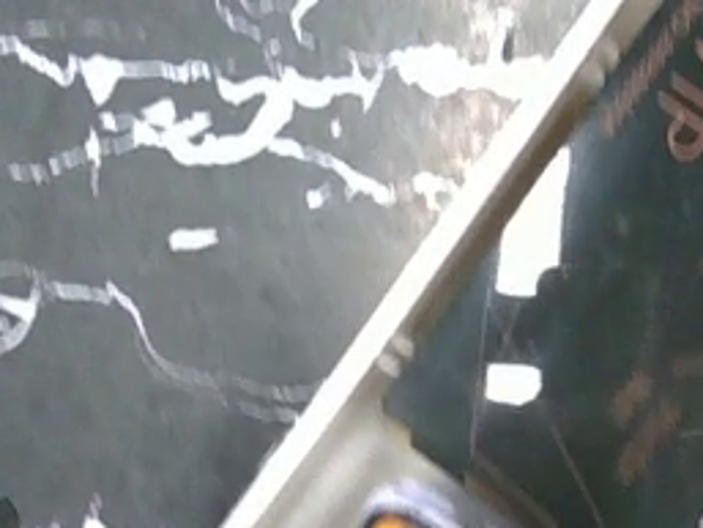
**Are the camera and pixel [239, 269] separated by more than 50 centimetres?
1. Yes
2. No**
2

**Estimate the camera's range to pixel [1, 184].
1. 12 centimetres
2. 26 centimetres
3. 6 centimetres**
2

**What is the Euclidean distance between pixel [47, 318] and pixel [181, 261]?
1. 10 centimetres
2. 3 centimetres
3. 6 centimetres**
2

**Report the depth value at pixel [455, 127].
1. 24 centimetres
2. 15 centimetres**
1

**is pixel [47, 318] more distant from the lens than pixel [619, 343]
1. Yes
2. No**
1

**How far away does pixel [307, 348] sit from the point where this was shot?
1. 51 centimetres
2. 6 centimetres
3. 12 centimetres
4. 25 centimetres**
4

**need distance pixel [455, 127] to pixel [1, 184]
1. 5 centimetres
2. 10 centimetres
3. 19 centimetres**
2

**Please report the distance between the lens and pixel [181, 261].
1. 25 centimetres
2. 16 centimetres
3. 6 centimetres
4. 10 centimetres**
1

